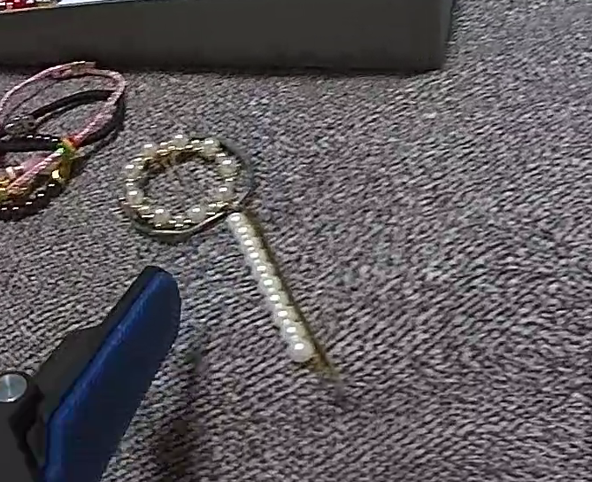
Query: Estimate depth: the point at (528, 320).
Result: 12.8 cm.
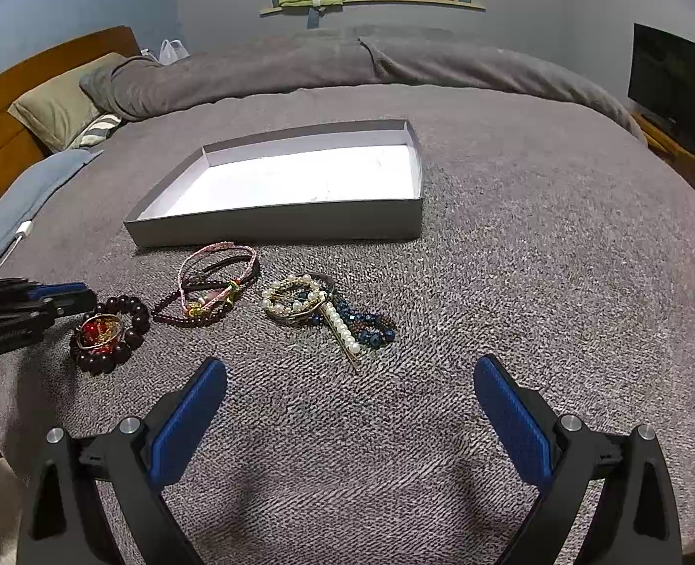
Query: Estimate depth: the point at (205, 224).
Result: 24.0 cm.
